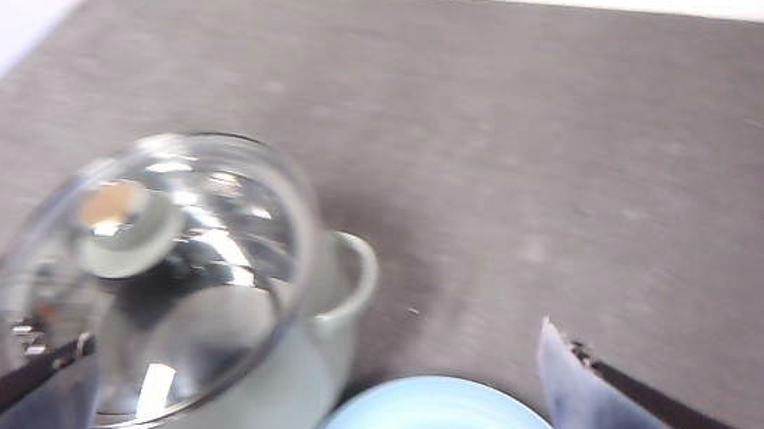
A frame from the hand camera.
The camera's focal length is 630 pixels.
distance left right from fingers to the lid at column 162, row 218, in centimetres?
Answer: 10.1 left
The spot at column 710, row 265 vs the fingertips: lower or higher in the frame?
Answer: higher
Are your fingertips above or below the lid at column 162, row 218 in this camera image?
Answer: below
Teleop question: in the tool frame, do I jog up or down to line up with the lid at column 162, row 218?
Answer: down
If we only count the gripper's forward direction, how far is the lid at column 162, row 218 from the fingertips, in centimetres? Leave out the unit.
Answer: 25.8
